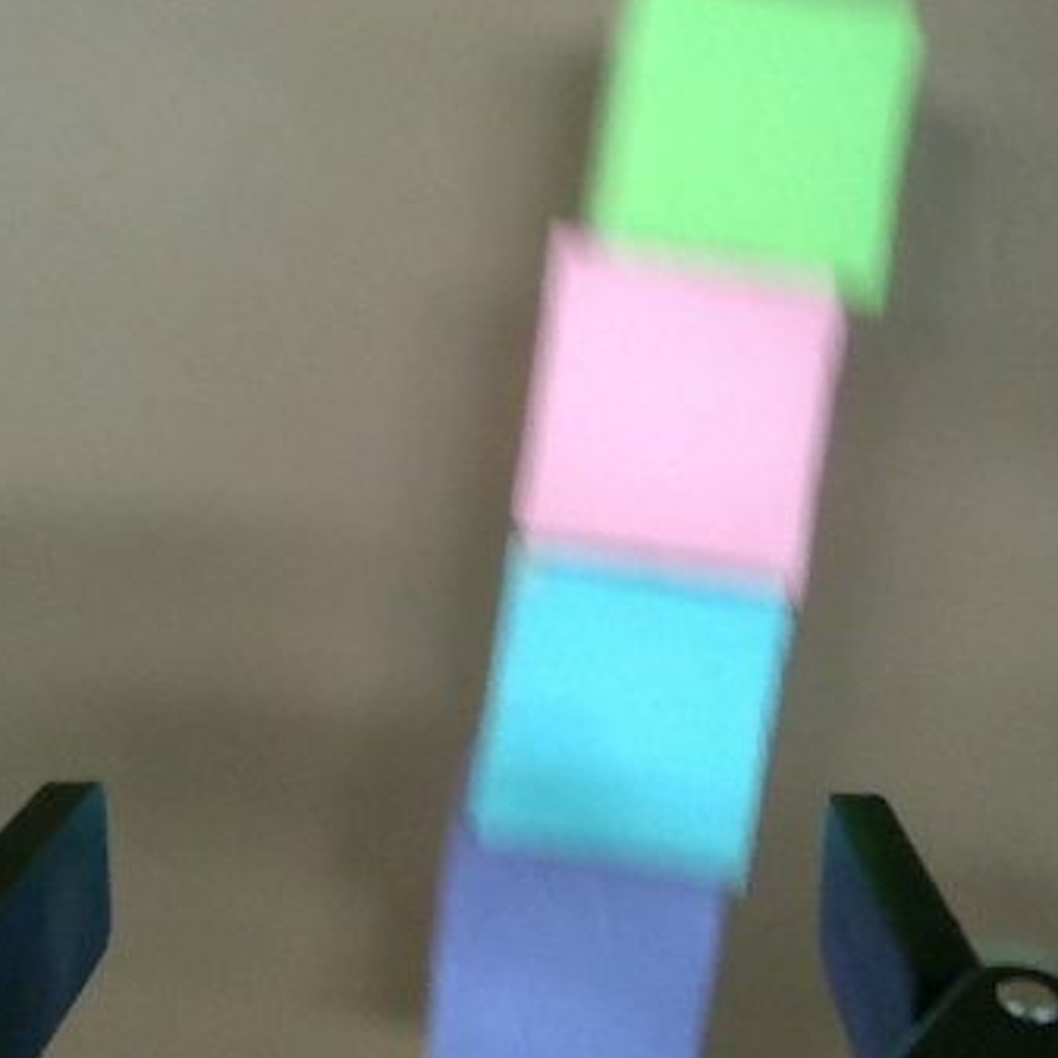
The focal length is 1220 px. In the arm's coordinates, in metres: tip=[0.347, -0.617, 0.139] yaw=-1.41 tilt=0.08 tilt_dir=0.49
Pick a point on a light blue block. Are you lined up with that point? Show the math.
Light blue block: at (635, 679)
Where the gripper would land: (506, 681)
Offset right in the picture ≈ 0.027 m
Offset up in the picture ≈ 0.001 m
Picture right, in the arm's axes = (cos(yaw), sin(yaw)) = (cos(-1.41), sin(-1.41)) = (0.160, -0.987)
Picture up, in the arm's axes = (-sin(yaw), cos(yaw)) = (0.987, 0.160)
Move = offset right × picture right + offset up × picture up = 0.027 × (0.160, -0.987) + 0.001 × (0.987, 0.160) = (0.005, -0.026) m
Target = tip + move = (0.347, -0.617) + (0.005, -0.026) = (0.352, -0.643) m
Length of the move = √(0.005² + (-0.026)²) = 0.026 m
Lined up (within 0.02 m)? 0.026 ≥ 0.02, so no
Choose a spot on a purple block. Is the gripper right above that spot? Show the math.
Purple block: at (572, 990)
Where the gripper would land: (506, 681)
Offset right in the picture ≈ 0.013 m
Offset up in the picture ≈ -0.068 m
Picture right, in the arm's axes = (cos(yaw), sin(yaw)) = (cos(-1.41), sin(-1.41)) = (0.160, -0.987)
Picture up, in the arm's axes = (-sin(yaw), cos(yaw)) = (0.987, 0.160)
Move = offset right × picture right + offset up × picture up = 0.013 × (0.160, -0.987) + (-0.068) × (0.987, 0.160) = (-0.065, -0.024) m
Target = tip + move = (0.347, -0.617) + (-0.065, -0.024) = (0.282, -0.641) m
Length of the move = √((-0.065)² + (-0.024)²) = 0.069 m
Lined up (within 0.02 m)? 0.069 ≥ 0.02, so no
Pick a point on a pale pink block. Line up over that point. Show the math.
Pale pink block: at (682, 372)
Where the gripper would land: (506, 681)
Offset right in the picture ≈ 0.038 m
Offset up in the picture ≈ 0.065 m
Picture right, in the arm's axes = (cos(yaw), sin(yaw)) = (cos(-1.41), sin(-1.41)) = (0.160, -0.987)
Picture up, in the arm's axes = (-sin(yaw), cos(yaw)) = (0.987, 0.160)
Move = offset right × picture right + offset up × picture up = 0.038 × (0.160, -0.987) + 0.065 × (0.987, 0.160) = (0.070, -0.027) m
Target = tip + move = (0.347, -0.617) + (0.070, -0.027) = (0.417, -0.644) m
Length of the move = √(0.070² + (-0.027)²) = 0.075 m
Lined up already (within 0.02 m)? 0.075 ≥ 0.02, so no
